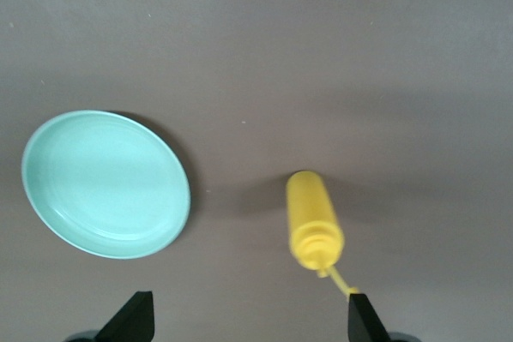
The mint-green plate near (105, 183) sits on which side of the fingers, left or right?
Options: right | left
left
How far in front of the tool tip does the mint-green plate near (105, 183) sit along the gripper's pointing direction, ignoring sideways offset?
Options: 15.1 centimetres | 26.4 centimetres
26.4 centimetres
